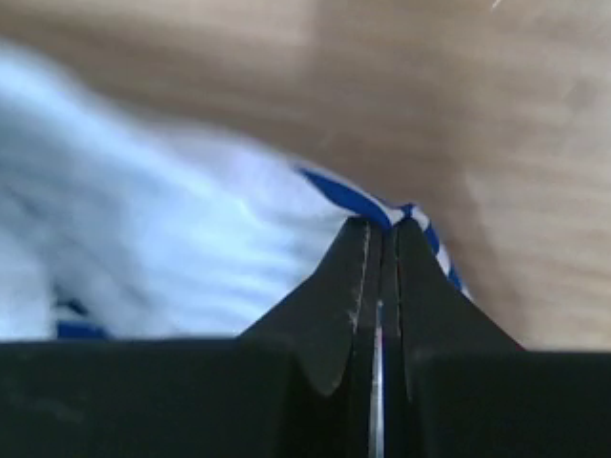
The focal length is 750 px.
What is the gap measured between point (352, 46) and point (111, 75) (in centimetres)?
5.3

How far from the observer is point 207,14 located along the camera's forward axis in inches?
5.96

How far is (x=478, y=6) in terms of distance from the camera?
5.44 inches

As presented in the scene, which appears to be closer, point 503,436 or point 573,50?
point 503,436

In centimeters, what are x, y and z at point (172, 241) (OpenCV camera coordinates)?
(-3.0, 0.2, 17.8)

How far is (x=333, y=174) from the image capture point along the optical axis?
161mm

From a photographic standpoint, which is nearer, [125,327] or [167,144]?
[167,144]

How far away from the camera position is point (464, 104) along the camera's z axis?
150 mm

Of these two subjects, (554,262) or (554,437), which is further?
(554,262)

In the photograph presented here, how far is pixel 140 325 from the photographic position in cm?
19.1

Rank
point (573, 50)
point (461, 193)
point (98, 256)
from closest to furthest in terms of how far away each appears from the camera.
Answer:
point (573, 50) → point (461, 193) → point (98, 256)

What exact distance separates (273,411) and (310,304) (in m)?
0.059

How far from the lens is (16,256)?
18.4 cm

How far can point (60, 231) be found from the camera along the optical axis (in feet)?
0.604

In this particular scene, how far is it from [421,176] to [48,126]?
3.20 inches

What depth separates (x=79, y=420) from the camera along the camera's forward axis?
0.035 metres

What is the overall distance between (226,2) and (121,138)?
3.8 centimetres

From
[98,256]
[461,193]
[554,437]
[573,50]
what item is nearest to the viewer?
[554,437]

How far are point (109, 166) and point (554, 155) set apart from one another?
0.097 metres

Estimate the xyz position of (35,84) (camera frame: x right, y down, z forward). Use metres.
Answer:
(-0.057, -0.031, 0.162)

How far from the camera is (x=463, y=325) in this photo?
0.289 feet

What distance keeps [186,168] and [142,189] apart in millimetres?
13

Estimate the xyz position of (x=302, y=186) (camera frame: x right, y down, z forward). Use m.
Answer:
(0.000, -0.009, 0.160)
